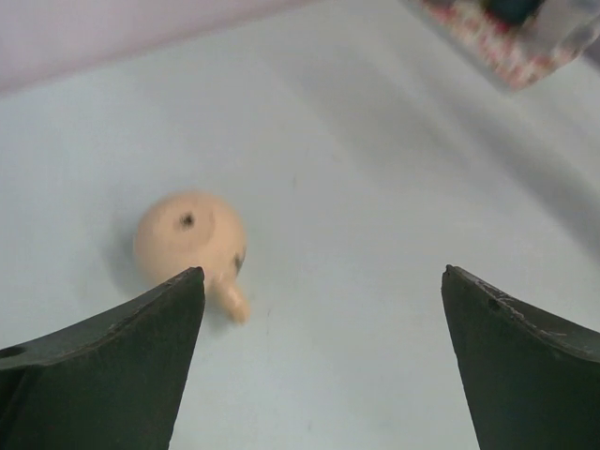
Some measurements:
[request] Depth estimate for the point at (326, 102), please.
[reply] Approximately 566 mm.
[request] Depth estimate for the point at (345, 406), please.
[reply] Approximately 386 mm.
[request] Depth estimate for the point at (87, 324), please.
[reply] Approximately 95 mm.
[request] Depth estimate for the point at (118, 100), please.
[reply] Approximately 524 mm.
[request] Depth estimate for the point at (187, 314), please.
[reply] Approximately 131 mm.
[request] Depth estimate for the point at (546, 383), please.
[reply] Approximately 78 mm.
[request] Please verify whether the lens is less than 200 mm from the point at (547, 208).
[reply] No.
